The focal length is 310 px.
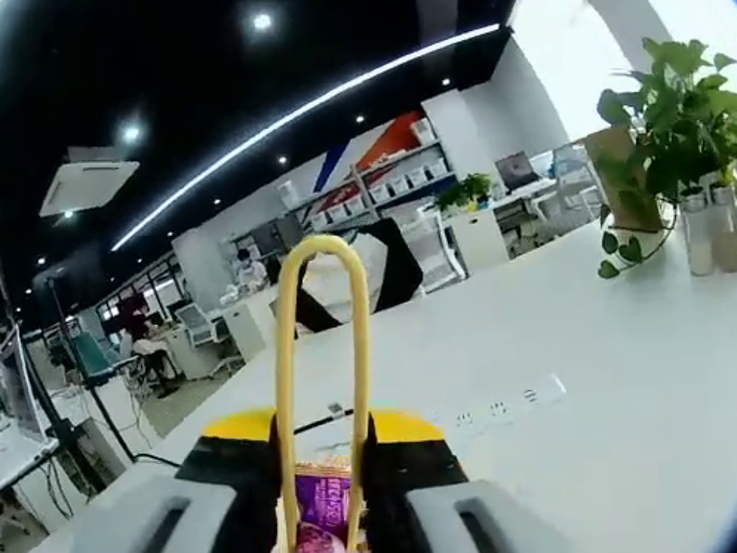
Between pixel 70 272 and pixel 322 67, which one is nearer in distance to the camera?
pixel 70 272

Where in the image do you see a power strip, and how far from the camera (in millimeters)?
[504, 404], 324 millimeters

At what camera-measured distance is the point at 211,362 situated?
137.85 inches

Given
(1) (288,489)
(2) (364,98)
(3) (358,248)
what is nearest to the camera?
(1) (288,489)

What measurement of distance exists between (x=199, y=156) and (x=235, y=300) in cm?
198.6

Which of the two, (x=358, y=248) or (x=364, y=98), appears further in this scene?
(x=364, y=98)

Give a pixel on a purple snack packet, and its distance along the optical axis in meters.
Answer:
(316, 537), 0.089 meters

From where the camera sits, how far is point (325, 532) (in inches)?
3.45

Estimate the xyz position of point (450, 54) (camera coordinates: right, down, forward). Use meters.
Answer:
(1.254, -3.021, 3.416)

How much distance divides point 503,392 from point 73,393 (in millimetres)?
2469

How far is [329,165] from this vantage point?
4927 mm

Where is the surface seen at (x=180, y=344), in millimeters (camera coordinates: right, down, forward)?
(-2365, 898, 3391)

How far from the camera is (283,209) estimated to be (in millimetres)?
4935

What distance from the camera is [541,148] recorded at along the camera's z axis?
12.141 feet

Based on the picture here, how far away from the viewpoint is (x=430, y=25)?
101.15 inches

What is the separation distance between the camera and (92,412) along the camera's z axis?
47.35 inches

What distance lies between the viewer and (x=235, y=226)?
5120 millimetres

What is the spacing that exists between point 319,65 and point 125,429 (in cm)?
367.9

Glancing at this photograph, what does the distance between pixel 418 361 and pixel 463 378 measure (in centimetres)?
12.4
